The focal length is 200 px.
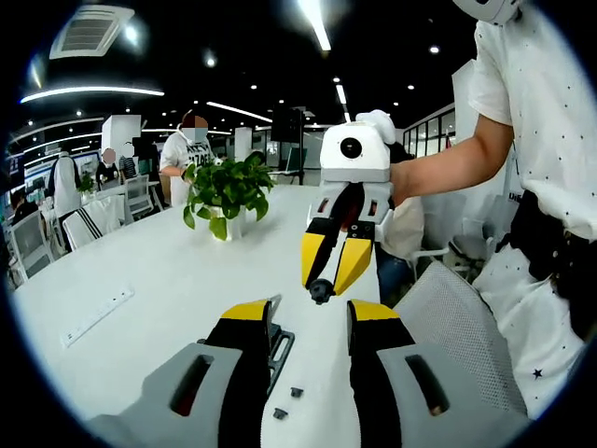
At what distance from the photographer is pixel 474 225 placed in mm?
1371

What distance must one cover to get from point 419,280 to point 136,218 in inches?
124.38

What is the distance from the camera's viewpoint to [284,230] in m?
0.808

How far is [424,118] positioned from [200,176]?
5177 mm

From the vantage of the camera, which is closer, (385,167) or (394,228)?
(385,167)

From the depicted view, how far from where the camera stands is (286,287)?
17.90 inches

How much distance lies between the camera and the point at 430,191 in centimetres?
27.2

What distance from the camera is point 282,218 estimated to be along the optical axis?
0.951 m

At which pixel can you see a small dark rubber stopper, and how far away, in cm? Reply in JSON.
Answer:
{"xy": [320, 290], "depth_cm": 13.9}

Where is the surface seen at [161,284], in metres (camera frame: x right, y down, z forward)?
(-0.378, 0.175, 0.398)

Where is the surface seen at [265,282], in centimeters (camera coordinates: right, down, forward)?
(-9.9, 16.1, 46.9)

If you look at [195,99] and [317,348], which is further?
[195,99]

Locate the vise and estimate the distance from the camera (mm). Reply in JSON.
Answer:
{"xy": [278, 341], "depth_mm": 290}

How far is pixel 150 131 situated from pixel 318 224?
6240 mm

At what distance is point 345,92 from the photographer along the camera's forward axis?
3746mm

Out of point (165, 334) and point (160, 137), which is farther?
point (160, 137)

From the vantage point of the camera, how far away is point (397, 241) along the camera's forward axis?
102.6 cm

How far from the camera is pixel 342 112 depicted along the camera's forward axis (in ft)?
16.172

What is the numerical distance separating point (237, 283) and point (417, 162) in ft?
1.532
